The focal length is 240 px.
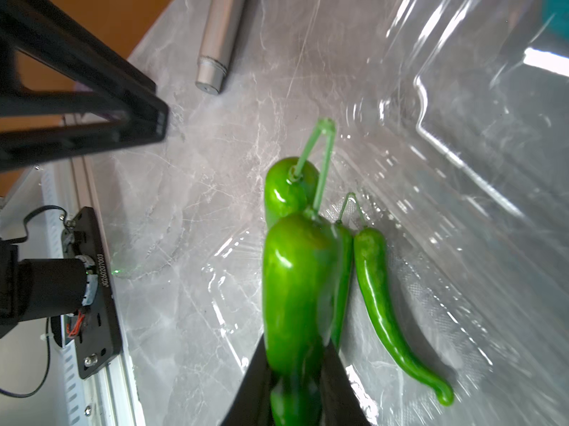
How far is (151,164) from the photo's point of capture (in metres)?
0.313

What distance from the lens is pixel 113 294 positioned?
0.308m

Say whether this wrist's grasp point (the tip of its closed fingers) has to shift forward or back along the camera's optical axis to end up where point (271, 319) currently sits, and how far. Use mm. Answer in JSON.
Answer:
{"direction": "back", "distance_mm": 35}

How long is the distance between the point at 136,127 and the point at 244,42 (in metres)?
0.229

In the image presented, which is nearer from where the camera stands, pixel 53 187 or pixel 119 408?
pixel 119 408

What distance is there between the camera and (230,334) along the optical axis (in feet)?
0.723

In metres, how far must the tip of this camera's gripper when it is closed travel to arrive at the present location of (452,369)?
0.116

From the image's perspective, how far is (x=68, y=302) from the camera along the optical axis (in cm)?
29.5

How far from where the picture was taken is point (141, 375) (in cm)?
26.4

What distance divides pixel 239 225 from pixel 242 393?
181 mm

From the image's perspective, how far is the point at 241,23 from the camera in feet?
0.907

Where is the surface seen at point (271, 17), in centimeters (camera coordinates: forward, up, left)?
(25.7, 19.8, 1.4)

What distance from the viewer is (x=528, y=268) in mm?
133

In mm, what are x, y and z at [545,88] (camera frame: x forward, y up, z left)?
(141, 73, -165)

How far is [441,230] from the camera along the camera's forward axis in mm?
156

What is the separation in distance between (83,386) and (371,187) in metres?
0.395

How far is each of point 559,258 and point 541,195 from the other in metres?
0.035

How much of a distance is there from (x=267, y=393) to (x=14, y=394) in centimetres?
53.3

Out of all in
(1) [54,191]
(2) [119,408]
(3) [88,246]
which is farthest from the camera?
(1) [54,191]

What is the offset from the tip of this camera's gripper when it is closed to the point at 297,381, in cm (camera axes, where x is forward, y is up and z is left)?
(-3.4, 0.8, 0.2)

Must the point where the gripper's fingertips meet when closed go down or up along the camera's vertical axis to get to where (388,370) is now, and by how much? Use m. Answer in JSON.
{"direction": "down", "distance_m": 0.050}

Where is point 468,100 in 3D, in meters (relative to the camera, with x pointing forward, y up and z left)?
(0.160, 0.074, -0.129)

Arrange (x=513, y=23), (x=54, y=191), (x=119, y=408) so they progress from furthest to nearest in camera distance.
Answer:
1. (x=54, y=191)
2. (x=119, y=408)
3. (x=513, y=23)

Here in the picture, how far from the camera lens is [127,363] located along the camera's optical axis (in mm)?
277

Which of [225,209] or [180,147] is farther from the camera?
[180,147]

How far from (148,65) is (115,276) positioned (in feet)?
0.908

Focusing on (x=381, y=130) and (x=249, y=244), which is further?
(x=249, y=244)
